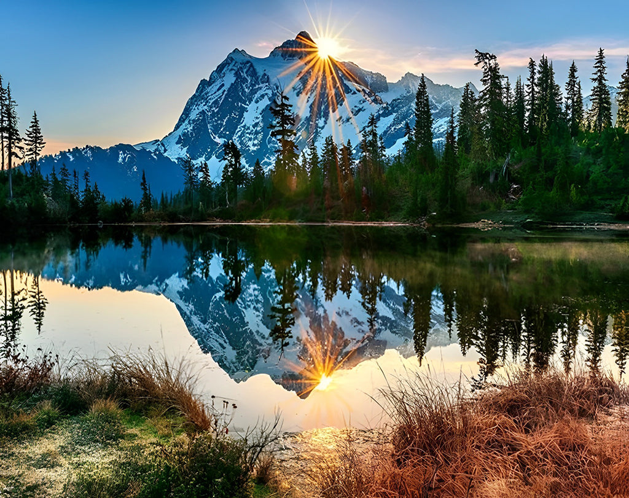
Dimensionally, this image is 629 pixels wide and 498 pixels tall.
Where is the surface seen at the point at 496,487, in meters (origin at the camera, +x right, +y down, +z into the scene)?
(1.88, 2.46, 4.86)

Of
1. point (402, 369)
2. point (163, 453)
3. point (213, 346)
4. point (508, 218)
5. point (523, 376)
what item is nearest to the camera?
point (163, 453)

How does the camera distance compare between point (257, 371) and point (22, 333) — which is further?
point (22, 333)

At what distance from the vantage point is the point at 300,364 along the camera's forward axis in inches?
458

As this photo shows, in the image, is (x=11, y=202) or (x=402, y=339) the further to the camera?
(x=11, y=202)

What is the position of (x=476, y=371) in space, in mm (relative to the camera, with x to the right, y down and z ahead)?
(3421, 2596, 9945)

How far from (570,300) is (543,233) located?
3546 cm

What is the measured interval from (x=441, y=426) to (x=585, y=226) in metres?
57.7

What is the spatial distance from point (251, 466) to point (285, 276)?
61.4ft

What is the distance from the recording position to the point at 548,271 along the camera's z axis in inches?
910

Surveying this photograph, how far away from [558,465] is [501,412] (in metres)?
1.44

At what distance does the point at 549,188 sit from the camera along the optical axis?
65.3 m

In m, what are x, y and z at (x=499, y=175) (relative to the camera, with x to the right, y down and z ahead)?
(28.14, -11.20, 71.50)

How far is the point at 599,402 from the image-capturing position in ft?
24.1

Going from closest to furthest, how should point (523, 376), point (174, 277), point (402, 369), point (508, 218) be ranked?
point (523, 376)
point (402, 369)
point (174, 277)
point (508, 218)

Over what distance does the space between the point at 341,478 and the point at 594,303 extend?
45.6ft

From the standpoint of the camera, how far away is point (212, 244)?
148 ft

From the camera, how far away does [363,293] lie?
19.7 m

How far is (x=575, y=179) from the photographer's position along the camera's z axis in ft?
208

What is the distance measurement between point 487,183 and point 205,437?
71834mm

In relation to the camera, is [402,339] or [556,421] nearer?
[556,421]

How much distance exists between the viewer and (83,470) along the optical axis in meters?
5.69

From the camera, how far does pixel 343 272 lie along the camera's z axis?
24.8 metres
